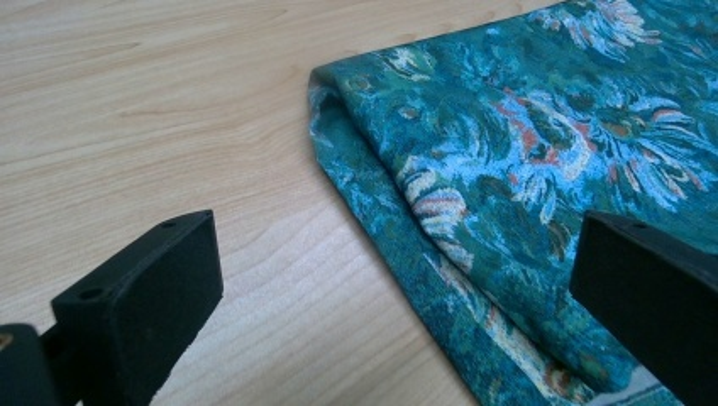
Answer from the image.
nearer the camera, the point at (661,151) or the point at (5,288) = the point at (5,288)
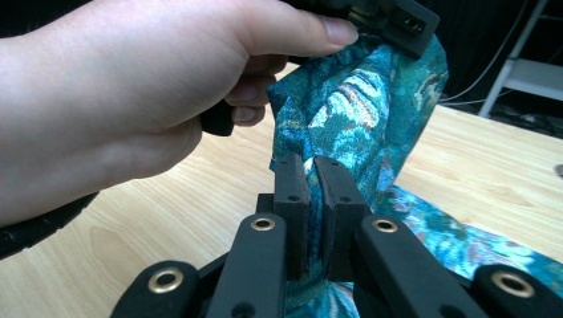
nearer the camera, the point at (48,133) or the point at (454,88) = the point at (48,133)
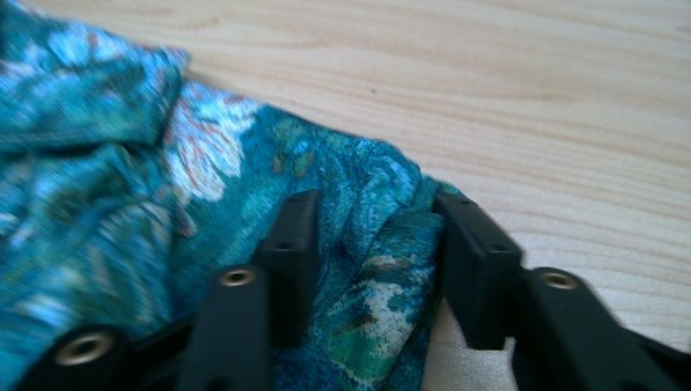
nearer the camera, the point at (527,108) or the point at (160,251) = the point at (160,251)
